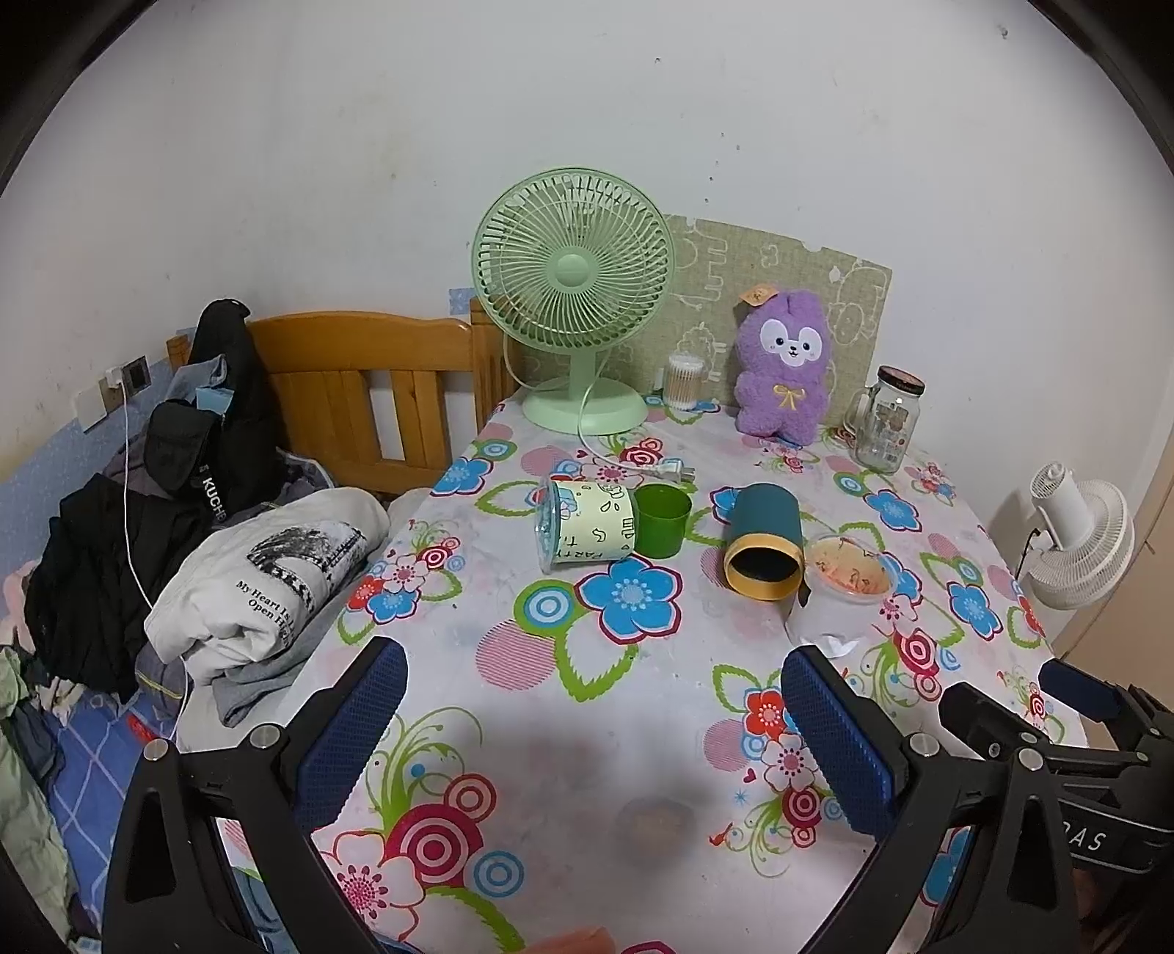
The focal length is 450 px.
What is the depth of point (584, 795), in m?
0.221
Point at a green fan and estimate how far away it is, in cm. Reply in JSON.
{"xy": [572, 253], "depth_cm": 39.8}
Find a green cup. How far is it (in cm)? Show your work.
Position in the image: (662, 505)
Edge pixels: (661, 484), (664, 558)
Apparent size = √((664 − 661)² + (558 − 484)²) = 74 px
Real size ≈ 6.7 cm
Distance from the camera = focal length × real size / apparent size = 450 × 6.7 / 74 = 40.7 cm
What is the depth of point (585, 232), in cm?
39.3
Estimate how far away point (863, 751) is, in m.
0.066
